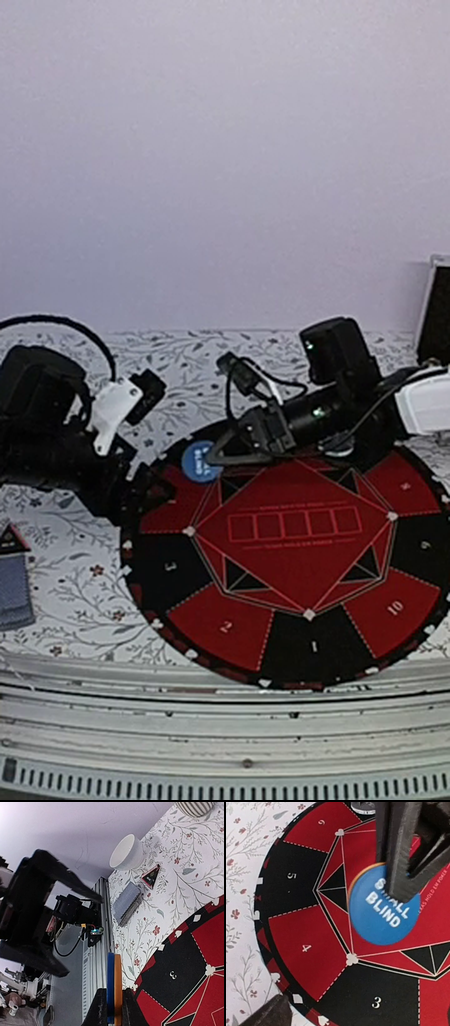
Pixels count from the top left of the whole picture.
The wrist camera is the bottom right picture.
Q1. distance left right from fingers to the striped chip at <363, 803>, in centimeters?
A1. Left 1.2 cm.

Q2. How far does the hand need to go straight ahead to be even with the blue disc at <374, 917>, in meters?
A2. Roughly 0.043 m.

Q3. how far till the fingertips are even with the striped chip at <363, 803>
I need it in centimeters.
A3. Roughly 35.4 cm.

